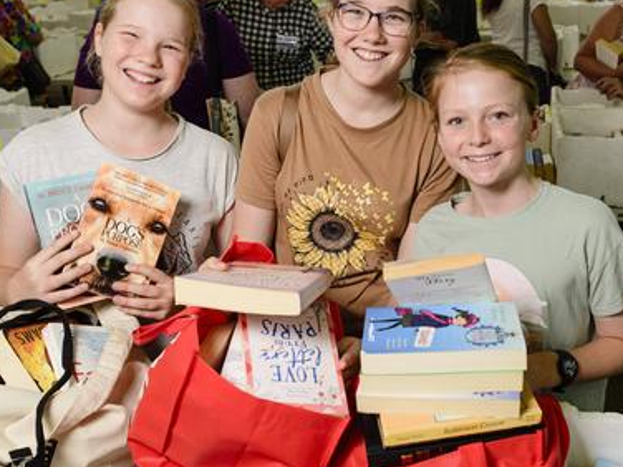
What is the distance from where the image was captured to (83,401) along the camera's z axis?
116 centimetres

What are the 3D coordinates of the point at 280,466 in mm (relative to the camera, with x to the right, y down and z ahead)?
(-40, 320, 1027)

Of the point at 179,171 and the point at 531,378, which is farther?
the point at 179,171

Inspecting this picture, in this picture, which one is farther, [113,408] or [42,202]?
[42,202]

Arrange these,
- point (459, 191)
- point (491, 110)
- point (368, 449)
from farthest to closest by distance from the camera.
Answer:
point (459, 191) → point (491, 110) → point (368, 449)

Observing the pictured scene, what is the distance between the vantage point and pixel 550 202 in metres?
1.35

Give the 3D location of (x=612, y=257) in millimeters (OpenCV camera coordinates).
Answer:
(557, 46, 1297)

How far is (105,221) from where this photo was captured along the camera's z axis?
1.36 metres

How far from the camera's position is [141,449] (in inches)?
41.7

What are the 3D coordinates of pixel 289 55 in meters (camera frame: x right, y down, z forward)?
(-0.10, -0.85, 3.50)

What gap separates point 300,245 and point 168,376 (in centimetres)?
63

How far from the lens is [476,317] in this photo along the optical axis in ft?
3.24

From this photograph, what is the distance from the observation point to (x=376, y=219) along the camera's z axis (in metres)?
1.54

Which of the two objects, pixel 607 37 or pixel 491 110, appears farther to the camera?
pixel 607 37

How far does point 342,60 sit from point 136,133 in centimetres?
46

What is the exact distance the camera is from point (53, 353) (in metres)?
1.27

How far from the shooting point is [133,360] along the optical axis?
126cm

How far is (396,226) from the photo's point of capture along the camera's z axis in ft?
5.06

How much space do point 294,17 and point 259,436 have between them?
2.79 metres

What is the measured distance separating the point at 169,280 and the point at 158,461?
0.42 meters

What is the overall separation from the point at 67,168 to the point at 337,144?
55 centimetres

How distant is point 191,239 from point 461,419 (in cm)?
81

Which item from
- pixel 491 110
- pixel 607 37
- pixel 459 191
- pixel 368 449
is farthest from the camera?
pixel 607 37
